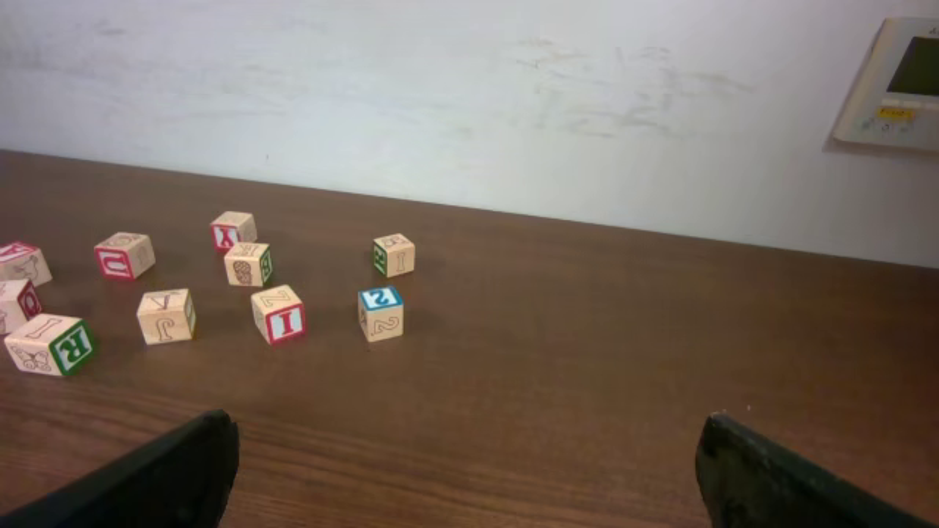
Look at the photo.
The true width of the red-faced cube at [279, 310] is 0.035 m.
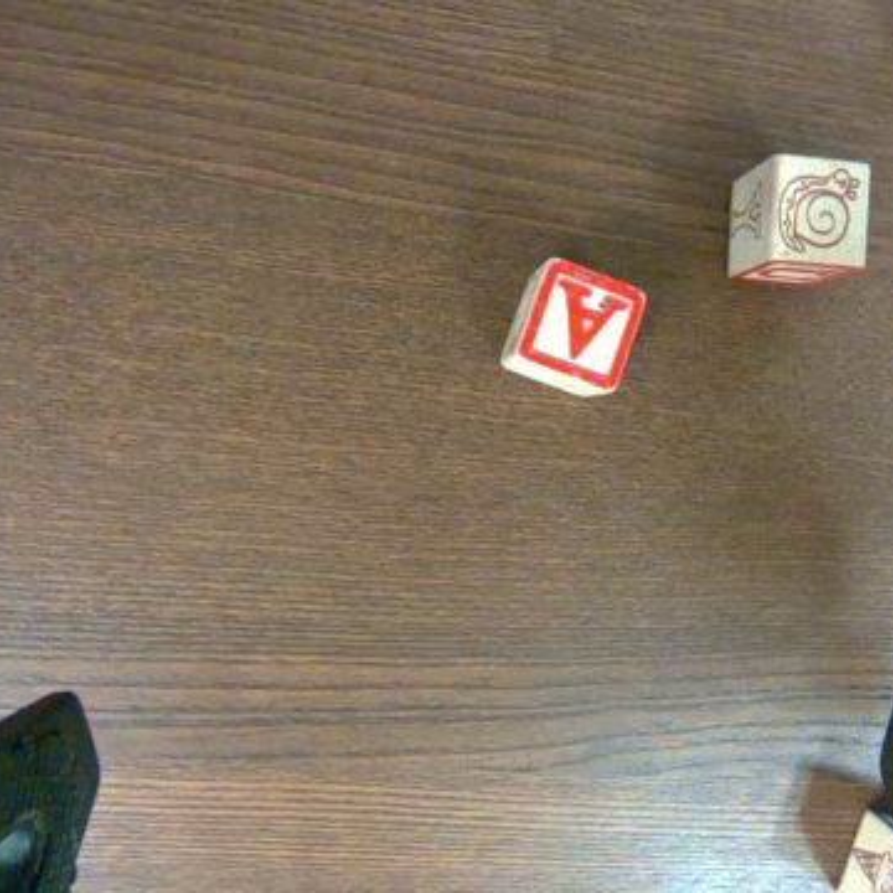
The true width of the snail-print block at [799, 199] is 0.038 m.
